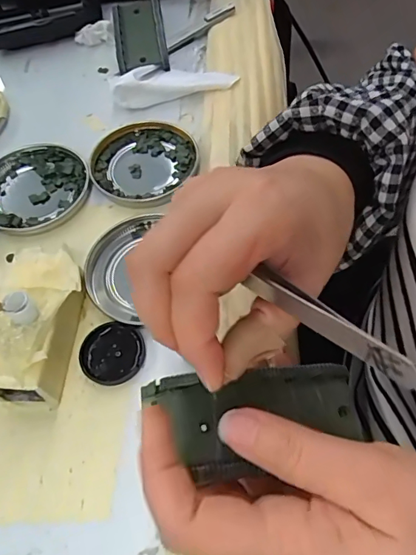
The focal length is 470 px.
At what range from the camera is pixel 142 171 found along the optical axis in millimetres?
345

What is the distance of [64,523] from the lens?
9.34 inches

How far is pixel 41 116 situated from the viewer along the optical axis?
43.5 cm

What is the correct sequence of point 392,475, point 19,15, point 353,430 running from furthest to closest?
point 19,15 → point 353,430 → point 392,475

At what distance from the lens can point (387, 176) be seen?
22.4 centimetres

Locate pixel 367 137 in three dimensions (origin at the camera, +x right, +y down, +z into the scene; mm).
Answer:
(79, -69, 220)

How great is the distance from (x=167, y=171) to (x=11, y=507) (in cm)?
22.6

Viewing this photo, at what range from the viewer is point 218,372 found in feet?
0.567

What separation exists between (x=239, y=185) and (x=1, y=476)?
0.193 m

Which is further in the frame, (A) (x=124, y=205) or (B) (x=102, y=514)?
(A) (x=124, y=205)

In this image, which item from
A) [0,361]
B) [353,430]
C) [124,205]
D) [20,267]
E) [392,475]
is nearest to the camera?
[392,475]

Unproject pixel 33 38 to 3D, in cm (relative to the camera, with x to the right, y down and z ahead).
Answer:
(-16.3, -22.5, 43.3)

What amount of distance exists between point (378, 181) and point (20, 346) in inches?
7.99

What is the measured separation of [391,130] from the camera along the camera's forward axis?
0.213 meters

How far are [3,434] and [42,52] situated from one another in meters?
0.345

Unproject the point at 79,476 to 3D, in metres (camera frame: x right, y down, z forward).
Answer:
(-0.064, 0.099, 0.248)

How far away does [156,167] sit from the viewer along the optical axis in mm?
347

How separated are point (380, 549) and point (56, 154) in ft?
1.050

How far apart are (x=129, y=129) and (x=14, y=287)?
0.525 ft

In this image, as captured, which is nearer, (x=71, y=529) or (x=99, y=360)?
(x=71, y=529)

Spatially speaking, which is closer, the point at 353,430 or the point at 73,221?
the point at 353,430

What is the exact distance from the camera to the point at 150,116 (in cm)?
38.7

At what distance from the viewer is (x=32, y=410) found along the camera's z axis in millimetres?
265
